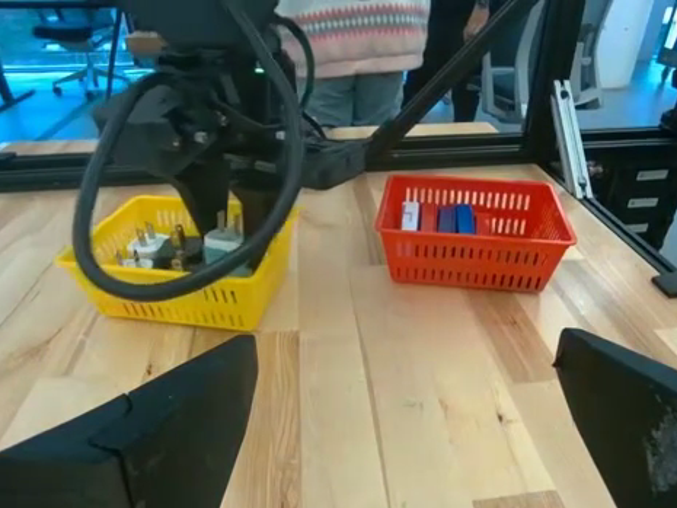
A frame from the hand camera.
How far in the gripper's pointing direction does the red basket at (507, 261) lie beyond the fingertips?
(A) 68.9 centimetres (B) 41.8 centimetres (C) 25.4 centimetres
C
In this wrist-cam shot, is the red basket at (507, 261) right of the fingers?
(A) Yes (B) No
A
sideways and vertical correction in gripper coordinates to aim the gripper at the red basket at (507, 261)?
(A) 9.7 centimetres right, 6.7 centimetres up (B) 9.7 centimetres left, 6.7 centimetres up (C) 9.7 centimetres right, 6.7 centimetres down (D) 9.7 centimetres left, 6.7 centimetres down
C
